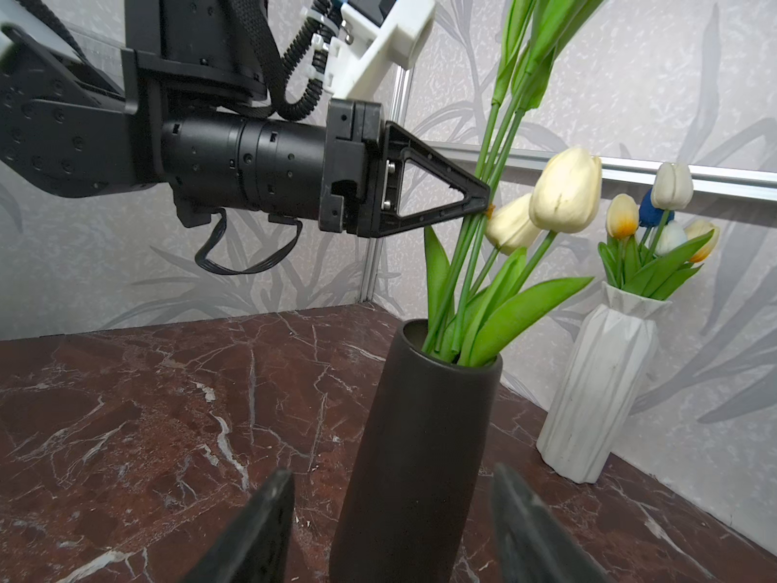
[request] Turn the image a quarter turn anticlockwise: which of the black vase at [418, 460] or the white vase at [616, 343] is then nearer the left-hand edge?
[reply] the white vase
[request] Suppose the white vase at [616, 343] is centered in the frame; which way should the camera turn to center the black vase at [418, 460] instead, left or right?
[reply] left
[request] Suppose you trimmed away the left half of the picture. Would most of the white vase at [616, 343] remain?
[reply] yes
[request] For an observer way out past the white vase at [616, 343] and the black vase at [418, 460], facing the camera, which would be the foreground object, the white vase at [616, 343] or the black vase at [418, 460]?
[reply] the white vase
